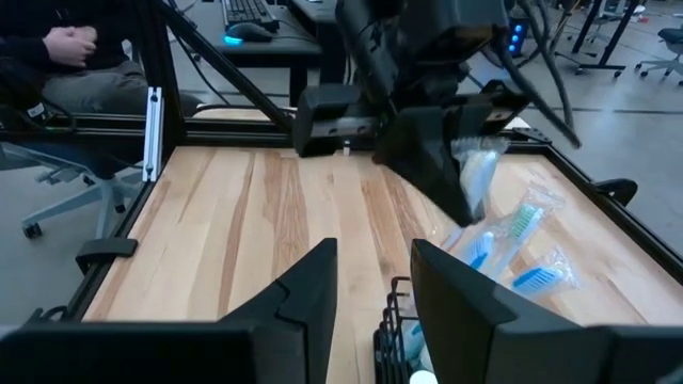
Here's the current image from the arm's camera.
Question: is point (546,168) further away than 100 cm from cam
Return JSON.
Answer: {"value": false}

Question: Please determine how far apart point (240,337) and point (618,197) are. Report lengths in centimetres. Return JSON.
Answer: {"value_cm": 74.5}

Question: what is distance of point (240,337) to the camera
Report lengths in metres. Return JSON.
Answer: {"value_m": 0.035}

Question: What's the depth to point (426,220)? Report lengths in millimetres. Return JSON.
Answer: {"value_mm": 520}

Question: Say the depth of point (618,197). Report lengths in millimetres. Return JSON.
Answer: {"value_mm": 596}

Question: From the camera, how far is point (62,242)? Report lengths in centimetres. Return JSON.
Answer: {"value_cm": 146.6}

